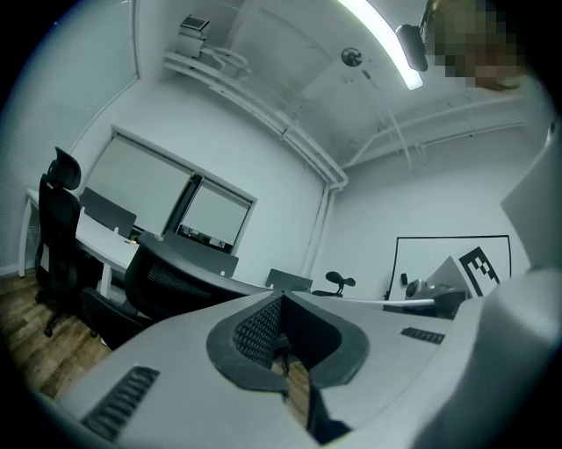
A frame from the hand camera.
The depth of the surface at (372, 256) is 1.52 metres.
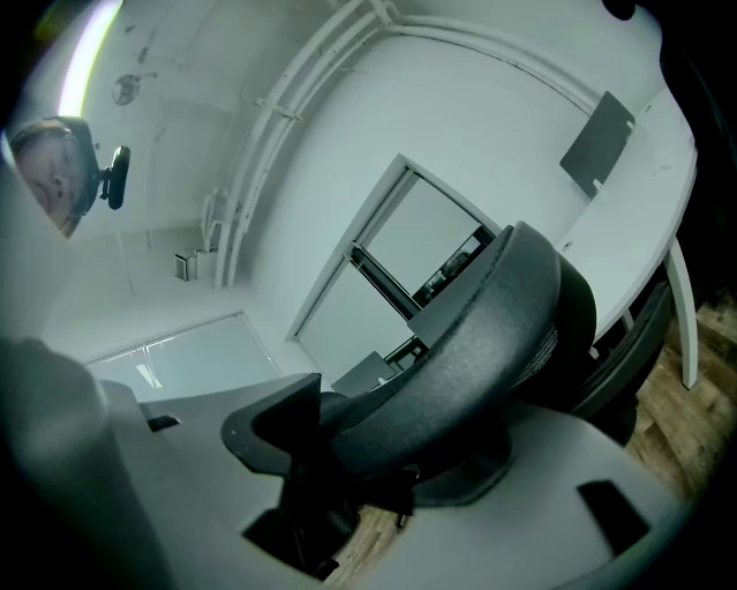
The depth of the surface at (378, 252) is 1.30 metres.
